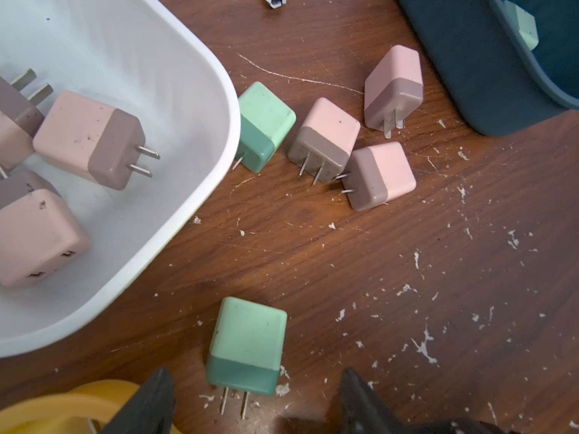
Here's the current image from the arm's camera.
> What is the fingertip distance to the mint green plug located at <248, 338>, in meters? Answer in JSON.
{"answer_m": 0.049}
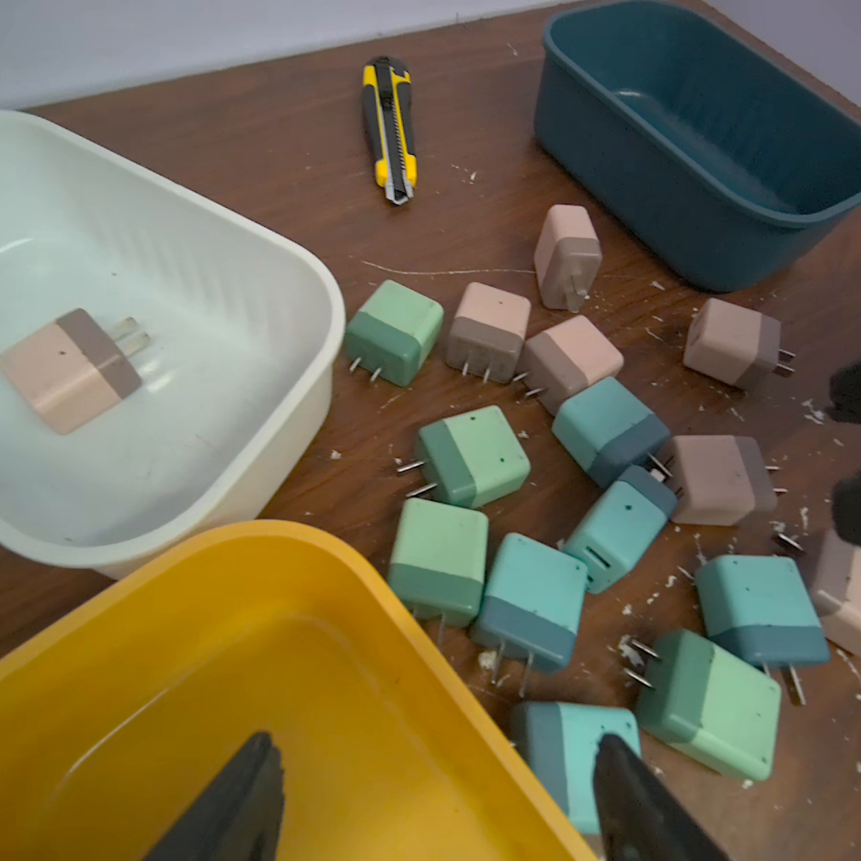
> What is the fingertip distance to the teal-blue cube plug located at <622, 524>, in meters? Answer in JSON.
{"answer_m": 0.147}
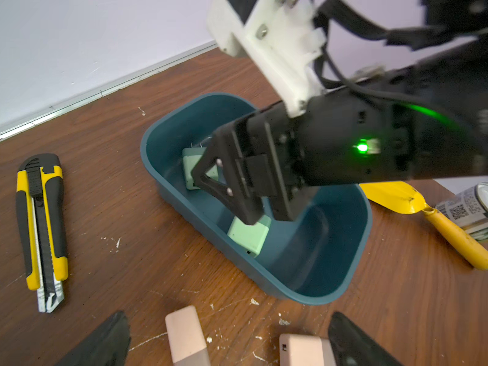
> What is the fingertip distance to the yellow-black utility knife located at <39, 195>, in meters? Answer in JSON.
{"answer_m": 0.235}
